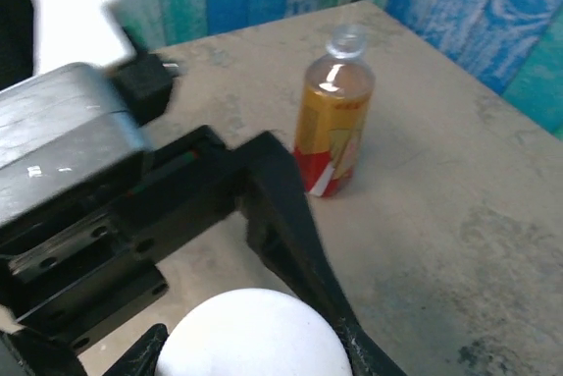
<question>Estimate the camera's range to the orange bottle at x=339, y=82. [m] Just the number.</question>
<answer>0.334</answer>
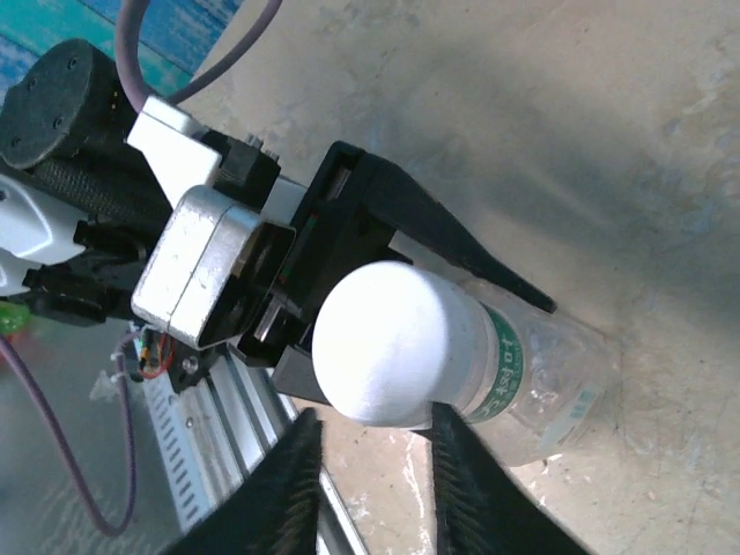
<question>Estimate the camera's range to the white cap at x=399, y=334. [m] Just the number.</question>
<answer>0.102</answer>
